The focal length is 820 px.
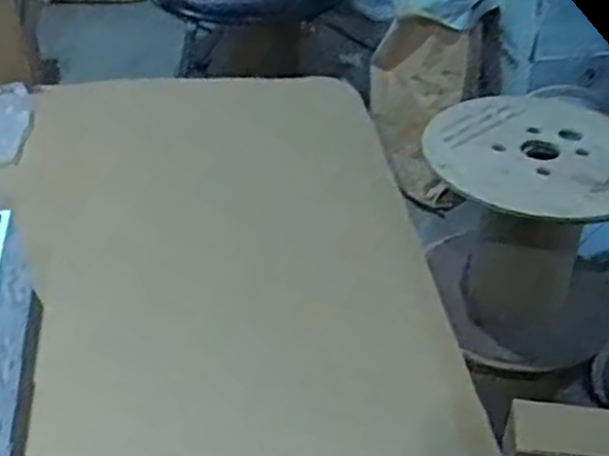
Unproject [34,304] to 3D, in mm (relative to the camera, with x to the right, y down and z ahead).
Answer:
(-226, 64, 688)

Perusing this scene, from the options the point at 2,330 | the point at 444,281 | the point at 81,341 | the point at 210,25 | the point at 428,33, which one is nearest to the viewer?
the point at 2,330

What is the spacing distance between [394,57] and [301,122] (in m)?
0.93

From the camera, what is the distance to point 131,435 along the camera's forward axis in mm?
615

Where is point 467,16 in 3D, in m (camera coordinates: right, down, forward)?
(0.371, -0.481, 1.874)

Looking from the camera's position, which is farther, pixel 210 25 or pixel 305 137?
pixel 210 25

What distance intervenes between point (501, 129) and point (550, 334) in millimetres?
341

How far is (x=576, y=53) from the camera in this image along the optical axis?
1.94 metres

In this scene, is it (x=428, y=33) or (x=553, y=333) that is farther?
(x=428, y=33)

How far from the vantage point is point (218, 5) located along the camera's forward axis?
207.0cm

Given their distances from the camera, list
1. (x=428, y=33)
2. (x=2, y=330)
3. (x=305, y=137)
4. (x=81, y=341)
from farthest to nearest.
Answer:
(x=428, y=33), (x=305, y=137), (x=81, y=341), (x=2, y=330)

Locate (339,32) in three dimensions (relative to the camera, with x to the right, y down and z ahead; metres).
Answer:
(0.112, -0.621, 2.607)

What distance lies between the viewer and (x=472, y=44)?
6.265ft

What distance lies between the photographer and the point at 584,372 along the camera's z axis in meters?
1.34

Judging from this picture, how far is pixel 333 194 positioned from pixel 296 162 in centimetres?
8.9

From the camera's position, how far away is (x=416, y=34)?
1.92 meters

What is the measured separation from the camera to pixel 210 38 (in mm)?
2282

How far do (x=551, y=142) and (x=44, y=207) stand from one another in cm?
76.0

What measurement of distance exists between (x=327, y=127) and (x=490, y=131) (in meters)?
0.30

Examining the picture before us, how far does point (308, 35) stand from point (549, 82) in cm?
77.2

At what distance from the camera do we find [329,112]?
107.3cm

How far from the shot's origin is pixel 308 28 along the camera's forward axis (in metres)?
2.34

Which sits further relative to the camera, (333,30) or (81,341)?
(333,30)
